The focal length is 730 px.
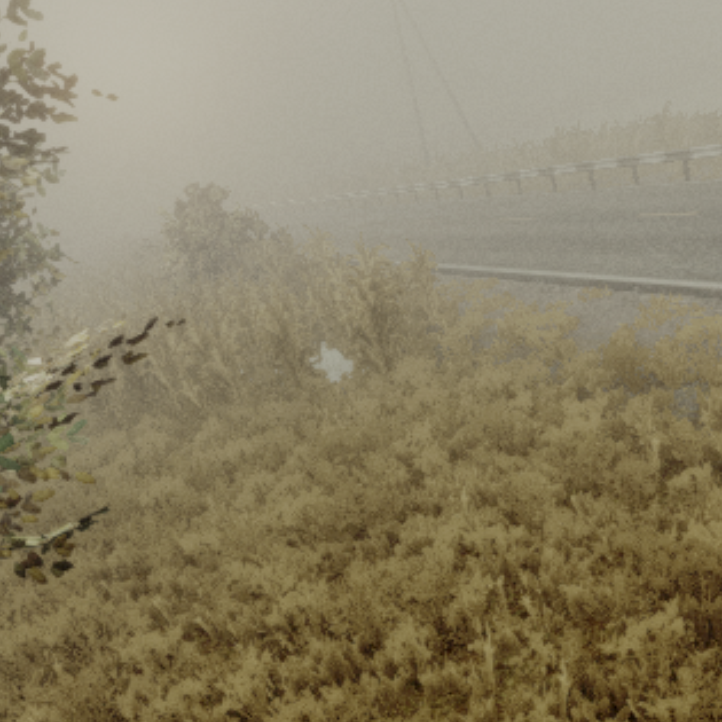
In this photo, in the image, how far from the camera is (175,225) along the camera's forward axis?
879 inches

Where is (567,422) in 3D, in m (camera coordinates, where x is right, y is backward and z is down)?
(2.19, -7.61, 0.68)

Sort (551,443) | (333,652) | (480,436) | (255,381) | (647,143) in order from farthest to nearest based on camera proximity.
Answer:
(647,143), (255,381), (480,436), (551,443), (333,652)

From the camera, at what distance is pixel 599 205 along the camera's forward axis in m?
20.3

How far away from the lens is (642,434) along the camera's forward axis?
7.52 m

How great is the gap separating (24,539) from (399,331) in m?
8.31

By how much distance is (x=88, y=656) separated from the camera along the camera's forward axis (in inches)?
275

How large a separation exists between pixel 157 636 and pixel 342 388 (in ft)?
24.3

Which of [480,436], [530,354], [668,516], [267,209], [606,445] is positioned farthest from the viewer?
[267,209]

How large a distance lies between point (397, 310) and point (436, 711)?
8731 mm

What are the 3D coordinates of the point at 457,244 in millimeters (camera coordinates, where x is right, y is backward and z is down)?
(2766, -21145, -3178)

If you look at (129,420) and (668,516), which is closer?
(668,516)

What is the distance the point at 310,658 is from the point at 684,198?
16048 millimetres

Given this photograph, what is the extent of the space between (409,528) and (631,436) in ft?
9.59

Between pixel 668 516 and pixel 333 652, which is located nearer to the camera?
pixel 333 652

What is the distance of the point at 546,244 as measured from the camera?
1761cm

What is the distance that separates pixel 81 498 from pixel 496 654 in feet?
22.6

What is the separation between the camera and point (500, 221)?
2243cm

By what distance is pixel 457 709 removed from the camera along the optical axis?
507 centimetres

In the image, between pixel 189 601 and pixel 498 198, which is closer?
pixel 189 601

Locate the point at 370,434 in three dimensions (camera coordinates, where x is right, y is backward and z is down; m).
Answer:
(0.13, -9.40, 0.98)
